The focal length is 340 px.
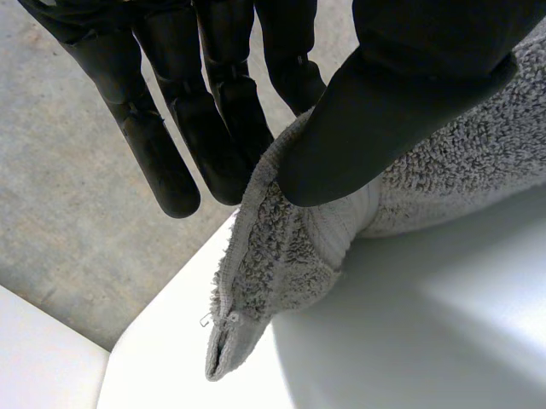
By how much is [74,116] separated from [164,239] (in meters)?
0.244

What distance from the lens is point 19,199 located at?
0.518m

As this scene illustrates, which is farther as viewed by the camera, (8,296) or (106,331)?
(106,331)

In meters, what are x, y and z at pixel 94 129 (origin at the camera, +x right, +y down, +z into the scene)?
(-0.288, -0.126, 0.534)

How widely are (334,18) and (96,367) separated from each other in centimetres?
74.0

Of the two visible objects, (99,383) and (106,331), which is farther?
(106,331)

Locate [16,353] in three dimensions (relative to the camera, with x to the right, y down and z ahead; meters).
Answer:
(-0.337, 0.191, 0.435)

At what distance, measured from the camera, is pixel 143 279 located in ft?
1.960

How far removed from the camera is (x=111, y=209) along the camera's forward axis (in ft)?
1.843

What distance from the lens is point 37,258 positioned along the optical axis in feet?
1.770

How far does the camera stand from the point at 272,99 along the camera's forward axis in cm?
61.9

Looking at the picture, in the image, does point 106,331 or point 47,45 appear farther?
point 106,331

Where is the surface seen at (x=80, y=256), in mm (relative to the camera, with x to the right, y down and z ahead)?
(-325, 82, 559)

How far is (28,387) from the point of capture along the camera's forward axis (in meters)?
0.412

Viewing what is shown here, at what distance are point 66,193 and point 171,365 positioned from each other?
1.067ft

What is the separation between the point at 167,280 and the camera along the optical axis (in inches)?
24.02

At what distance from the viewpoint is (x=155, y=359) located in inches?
17.67

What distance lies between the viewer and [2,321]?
45.7cm

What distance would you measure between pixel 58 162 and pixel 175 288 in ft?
0.903

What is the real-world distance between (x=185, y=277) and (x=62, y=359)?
0.683 ft

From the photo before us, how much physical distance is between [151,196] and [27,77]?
248 millimetres
